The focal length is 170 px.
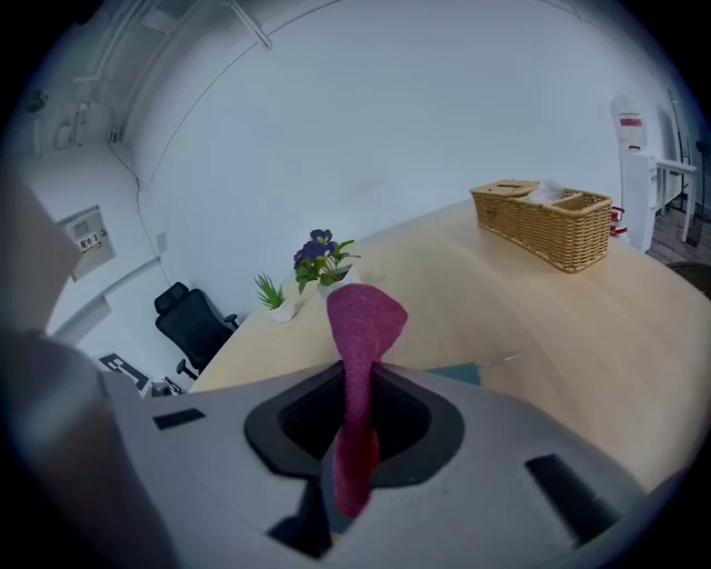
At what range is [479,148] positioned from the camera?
56.3 cm

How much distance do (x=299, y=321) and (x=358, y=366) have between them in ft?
1.03

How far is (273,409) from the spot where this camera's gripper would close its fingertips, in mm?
63

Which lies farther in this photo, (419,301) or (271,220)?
(271,220)

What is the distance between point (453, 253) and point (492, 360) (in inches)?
10.08

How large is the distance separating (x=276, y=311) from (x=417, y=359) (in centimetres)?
33.5

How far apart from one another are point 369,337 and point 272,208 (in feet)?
3.37

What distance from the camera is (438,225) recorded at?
1.760ft

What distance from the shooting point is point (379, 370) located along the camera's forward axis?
0.297 ft

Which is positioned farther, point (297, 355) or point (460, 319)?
point (297, 355)

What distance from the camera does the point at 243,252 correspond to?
1.06 meters

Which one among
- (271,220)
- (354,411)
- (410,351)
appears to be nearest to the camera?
(354,411)

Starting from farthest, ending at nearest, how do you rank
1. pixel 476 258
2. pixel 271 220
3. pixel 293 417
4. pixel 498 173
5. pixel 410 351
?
pixel 271 220 → pixel 498 173 → pixel 476 258 → pixel 410 351 → pixel 293 417

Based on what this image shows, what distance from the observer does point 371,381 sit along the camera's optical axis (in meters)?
0.09

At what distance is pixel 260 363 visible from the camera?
11.38 inches

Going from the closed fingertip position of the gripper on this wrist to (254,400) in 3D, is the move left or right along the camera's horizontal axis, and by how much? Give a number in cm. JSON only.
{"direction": "left", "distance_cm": 3.3}

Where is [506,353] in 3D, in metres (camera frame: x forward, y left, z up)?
(0.127, -0.151, -0.076)

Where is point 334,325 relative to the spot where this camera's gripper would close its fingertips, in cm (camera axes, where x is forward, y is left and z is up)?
(0.8, 0.8, 2.0)

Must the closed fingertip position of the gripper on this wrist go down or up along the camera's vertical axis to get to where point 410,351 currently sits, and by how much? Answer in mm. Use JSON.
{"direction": "down", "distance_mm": 37}

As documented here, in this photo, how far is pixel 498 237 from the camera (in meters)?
0.30

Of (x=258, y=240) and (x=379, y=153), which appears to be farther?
(x=258, y=240)

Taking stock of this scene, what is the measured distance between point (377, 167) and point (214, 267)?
144.3cm

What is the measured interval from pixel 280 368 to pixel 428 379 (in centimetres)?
27.1

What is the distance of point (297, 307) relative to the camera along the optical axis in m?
0.45

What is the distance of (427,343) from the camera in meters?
0.19

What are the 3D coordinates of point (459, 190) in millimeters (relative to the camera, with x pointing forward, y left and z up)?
(681, -496, 425)

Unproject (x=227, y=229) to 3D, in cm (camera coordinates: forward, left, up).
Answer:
(98.8, 91.6, 34.6)
